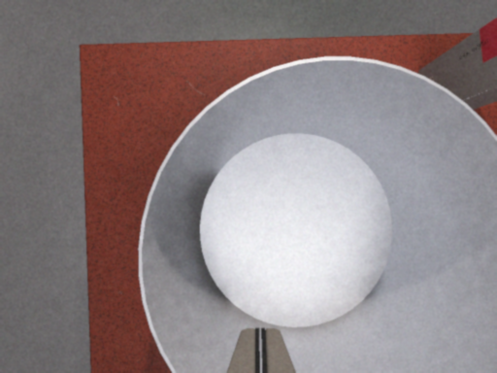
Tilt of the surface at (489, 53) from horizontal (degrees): 90
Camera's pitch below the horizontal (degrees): 88
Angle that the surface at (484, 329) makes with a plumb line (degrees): 1
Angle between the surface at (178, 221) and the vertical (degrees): 7
